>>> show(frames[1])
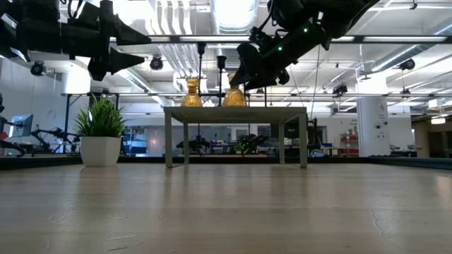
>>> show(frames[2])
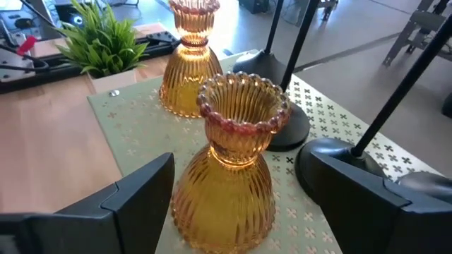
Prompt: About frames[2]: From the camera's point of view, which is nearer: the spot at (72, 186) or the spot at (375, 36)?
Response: the spot at (72, 186)

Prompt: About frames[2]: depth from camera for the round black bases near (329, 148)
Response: about 0.17 m

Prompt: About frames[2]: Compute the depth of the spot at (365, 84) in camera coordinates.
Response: about 2.17 m

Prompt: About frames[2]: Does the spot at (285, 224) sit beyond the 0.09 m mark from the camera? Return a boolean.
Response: true

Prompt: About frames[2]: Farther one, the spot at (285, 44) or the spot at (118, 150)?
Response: the spot at (285, 44)

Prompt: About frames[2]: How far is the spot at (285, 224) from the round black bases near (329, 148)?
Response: about 0.07 m

